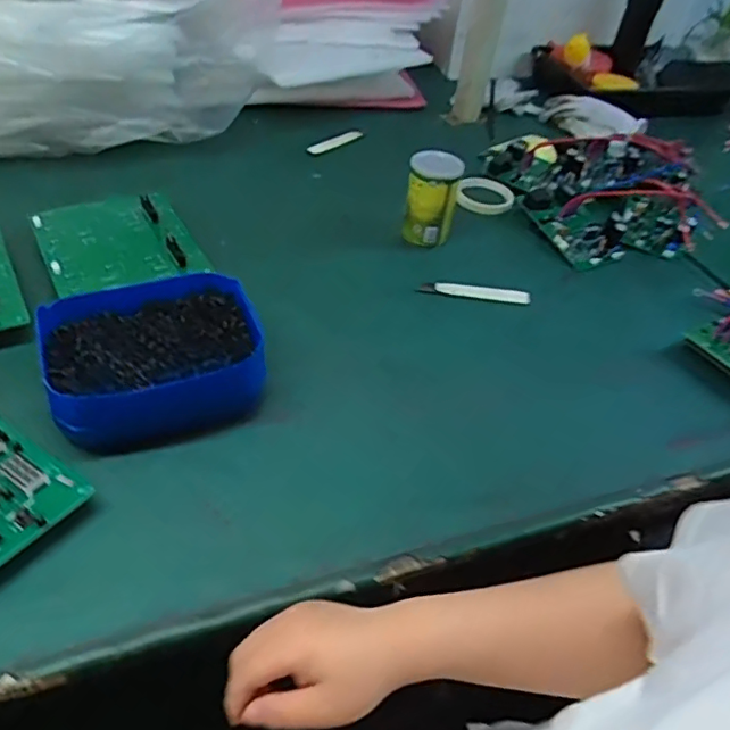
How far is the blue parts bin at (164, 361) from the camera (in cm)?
60.3
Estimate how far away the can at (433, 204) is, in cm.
83.1
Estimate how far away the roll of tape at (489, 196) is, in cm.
96.1
